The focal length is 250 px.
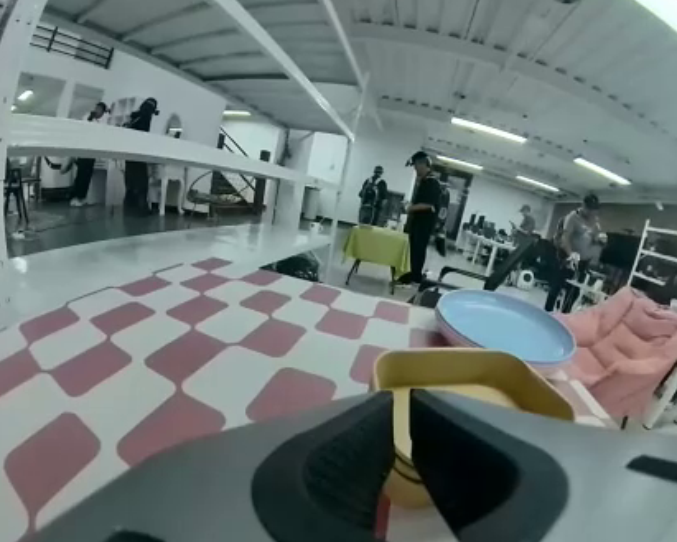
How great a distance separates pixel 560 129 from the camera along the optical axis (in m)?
2.539

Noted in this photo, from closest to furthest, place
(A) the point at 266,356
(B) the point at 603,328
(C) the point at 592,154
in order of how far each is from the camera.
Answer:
(A) the point at 266,356, (B) the point at 603,328, (C) the point at 592,154

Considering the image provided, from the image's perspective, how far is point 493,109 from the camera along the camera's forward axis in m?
2.958

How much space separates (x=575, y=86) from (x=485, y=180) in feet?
9.801

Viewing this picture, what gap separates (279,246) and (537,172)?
553.9 cm

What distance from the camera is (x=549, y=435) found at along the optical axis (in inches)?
1.81

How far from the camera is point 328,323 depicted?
0.393m

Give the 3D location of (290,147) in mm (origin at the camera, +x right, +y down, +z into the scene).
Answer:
(-433, -1036, 2028)

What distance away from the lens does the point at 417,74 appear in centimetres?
282.0

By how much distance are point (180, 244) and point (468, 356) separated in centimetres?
122.5

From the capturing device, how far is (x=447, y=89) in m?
2.939

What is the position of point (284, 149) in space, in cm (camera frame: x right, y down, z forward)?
(-48.5, -101.5, 201.8)

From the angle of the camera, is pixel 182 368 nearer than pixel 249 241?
Yes

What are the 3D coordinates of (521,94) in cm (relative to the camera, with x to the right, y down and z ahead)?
(224.6, -238.1, 226.7)

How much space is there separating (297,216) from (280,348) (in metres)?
2.130

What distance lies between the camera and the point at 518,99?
7.895 ft

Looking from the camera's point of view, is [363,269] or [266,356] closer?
[266,356]

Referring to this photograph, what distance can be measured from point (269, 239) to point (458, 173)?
177.96 inches

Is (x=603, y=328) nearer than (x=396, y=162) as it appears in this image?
Yes

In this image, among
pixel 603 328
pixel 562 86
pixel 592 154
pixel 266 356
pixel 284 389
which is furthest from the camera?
pixel 592 154

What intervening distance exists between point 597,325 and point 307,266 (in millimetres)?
2124

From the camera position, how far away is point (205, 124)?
3.282 meters

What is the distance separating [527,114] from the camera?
2631 millimetres
